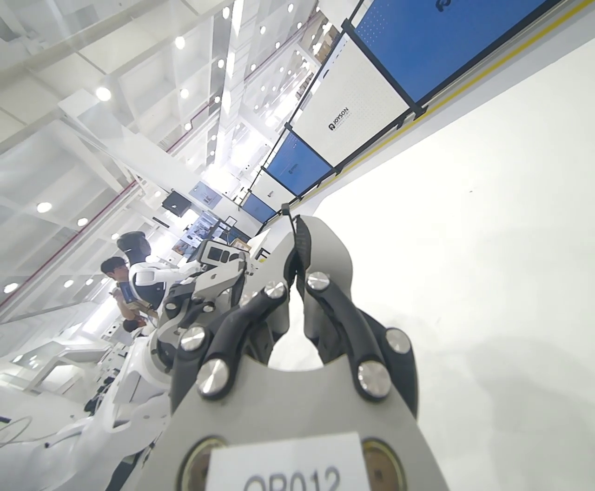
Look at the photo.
Is the distance from the camera to the surface at <483, 34> greater than the distance to the surface at <508, 413>? Return a boolean.
Answer: true
Depth to the surface at <67, 285>, please.
Answer: about 167.6 inches
What distance separates the surface at <259, 215> from the camera?
Answer: about 184.6 inches
The surface at <459, 216> farther than the surface at <374, 332> by?
Answer: about 7.7 inches
